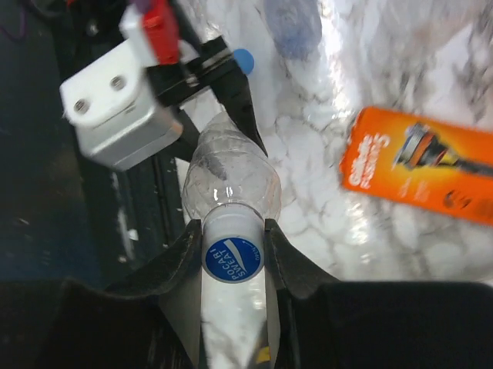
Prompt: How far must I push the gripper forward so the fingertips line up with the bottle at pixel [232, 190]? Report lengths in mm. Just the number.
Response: 20

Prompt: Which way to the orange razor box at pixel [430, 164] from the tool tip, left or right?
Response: right

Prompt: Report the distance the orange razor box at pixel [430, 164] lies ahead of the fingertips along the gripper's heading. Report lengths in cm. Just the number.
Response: 15.5

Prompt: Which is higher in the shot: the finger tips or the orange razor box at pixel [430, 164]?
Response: the orange razor box at pixel [430, 164]

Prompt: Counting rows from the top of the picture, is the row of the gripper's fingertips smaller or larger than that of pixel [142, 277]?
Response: smaller

